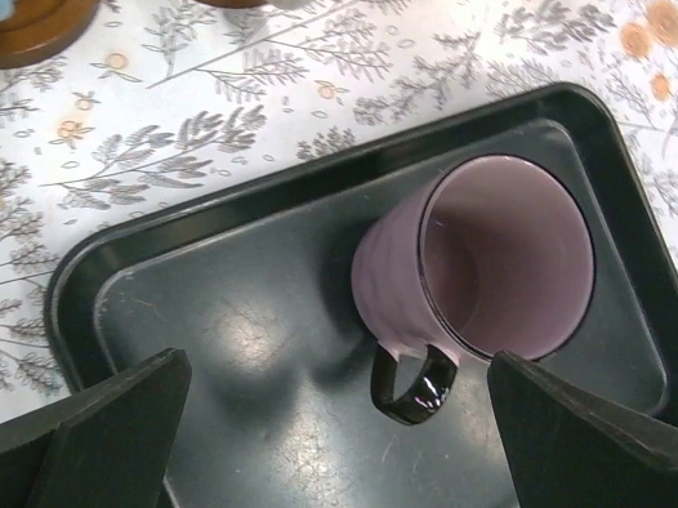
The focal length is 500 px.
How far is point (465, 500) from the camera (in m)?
0.28
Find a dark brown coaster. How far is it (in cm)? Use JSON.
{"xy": [56, 12], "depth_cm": 22.5}
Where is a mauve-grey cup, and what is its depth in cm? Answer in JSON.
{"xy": [473, 270], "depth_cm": 29.2}
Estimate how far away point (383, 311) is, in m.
0.23
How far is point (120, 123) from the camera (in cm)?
24.0
